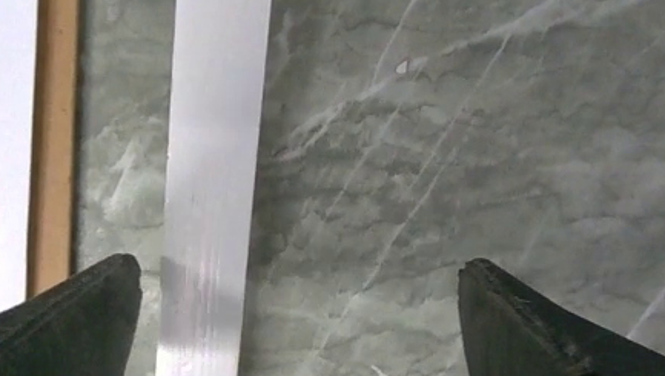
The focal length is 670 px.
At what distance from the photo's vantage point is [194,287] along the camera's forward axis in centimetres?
17.7

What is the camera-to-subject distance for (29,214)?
169 millimetres

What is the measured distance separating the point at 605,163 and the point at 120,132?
128 millimetres

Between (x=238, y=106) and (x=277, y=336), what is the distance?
0.214ft

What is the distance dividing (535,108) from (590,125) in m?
0.016

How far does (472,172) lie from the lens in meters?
0.178

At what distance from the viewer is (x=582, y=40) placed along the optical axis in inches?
6.73

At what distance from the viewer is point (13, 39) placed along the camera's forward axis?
0.157 metres

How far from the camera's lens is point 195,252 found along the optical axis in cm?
17.5

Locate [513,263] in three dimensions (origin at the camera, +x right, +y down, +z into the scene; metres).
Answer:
(0.050, 0.021, 0.185)

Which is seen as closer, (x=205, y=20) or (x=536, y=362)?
(x=536, y=362)

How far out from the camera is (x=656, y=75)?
17.4 centimetres

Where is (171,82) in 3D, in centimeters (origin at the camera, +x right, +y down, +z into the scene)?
(-4.1, -2.7, 16.7)

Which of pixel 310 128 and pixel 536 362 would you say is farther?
pixel 310 128

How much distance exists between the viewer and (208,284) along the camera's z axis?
0.177 m

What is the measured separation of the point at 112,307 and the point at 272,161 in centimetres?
5.9

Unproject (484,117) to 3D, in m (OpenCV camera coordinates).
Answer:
(0.040, -0.018, 0.174)

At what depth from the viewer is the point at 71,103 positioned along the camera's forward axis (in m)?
0.165

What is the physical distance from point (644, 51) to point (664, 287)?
6.7 centimetres

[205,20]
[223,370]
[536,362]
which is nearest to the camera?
[536,362]

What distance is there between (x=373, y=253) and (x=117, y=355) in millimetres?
74

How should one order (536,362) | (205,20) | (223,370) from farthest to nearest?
1. (223,370)
2. (205,20)
3. (536,362)
